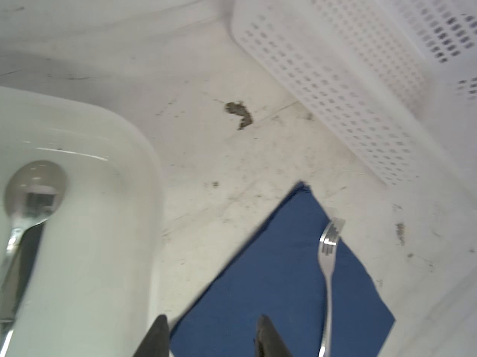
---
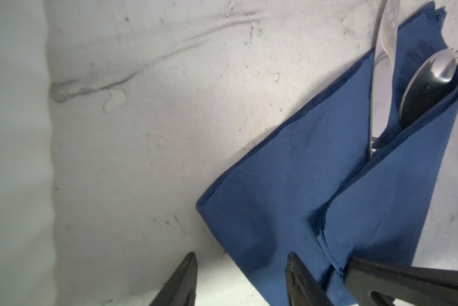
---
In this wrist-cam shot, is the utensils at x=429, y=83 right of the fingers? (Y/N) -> Y
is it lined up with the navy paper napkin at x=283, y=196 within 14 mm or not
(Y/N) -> N
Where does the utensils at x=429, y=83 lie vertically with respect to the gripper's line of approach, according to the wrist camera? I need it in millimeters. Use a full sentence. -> Aligning the fingers with the utensils at x=429, y=83, as seen in the wrist camera, takes a vertical move of 75 mm up.
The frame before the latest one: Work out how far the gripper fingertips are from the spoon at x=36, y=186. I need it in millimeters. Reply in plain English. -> Straight-line range from the fingertips to the spoon at x=36, y=186: 174 mm.
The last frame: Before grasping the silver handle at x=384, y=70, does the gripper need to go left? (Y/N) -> N
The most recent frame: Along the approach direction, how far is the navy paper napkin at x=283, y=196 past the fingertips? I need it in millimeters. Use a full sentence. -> Projected onto the approach axis, the distance from the fingertips to the navy paper napkin at x=283, y=196 comes to 23 mm.
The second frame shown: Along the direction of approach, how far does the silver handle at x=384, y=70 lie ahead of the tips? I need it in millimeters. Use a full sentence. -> Along where the gripper points, the separation between its tips and the silver handle at x=384, y=70 is 66 mm.
